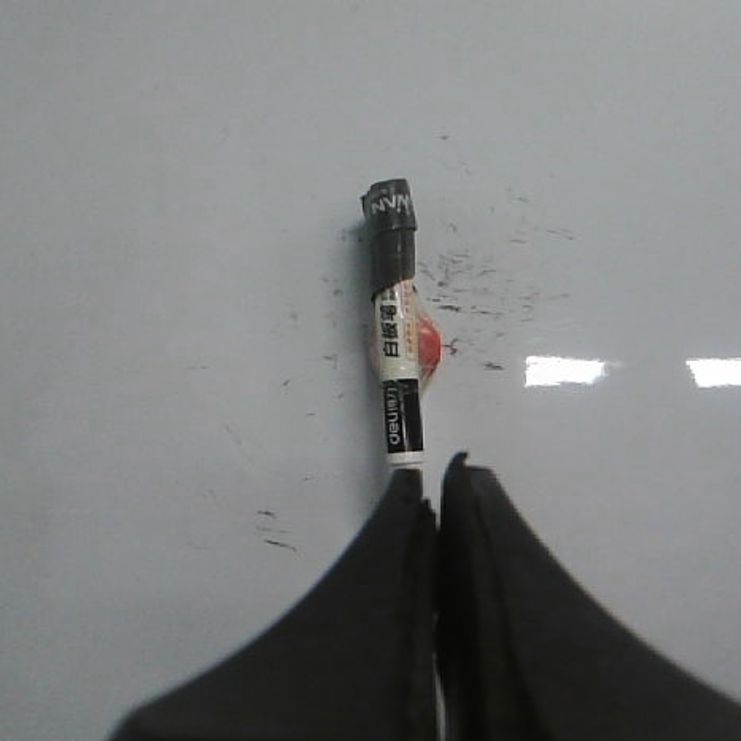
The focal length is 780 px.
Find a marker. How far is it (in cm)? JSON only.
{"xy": [387, 205], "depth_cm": 30.4}
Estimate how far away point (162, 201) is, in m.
0.336
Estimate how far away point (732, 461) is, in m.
0.315
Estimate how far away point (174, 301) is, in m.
0.330
